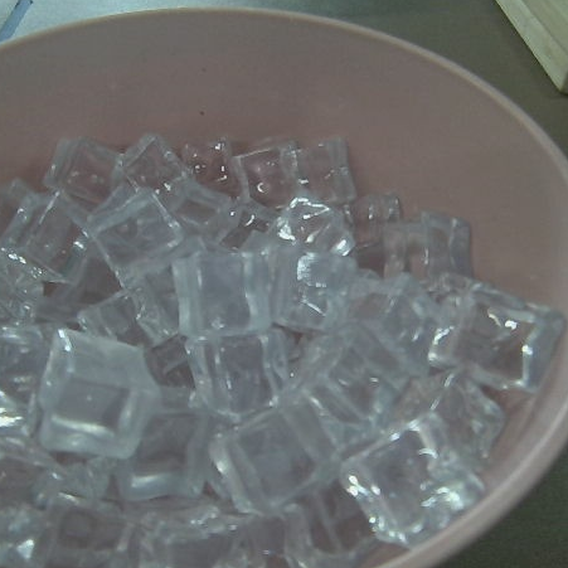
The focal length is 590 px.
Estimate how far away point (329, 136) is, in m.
0.210
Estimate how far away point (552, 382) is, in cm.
12.2
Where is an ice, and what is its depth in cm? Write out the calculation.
Position in the image: (98, 394)
Opposite edges: (41, 385), (153, 411)
Apparent span = sqrt((153 - 41)^2 + (411 - 385)^2) = 115 px
True span ≈ 2.6 cm
Distance from the camera = focal length * true span / apparent span = 590 * 2.6 / 115 = 13.3 cm
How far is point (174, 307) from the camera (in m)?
0.170
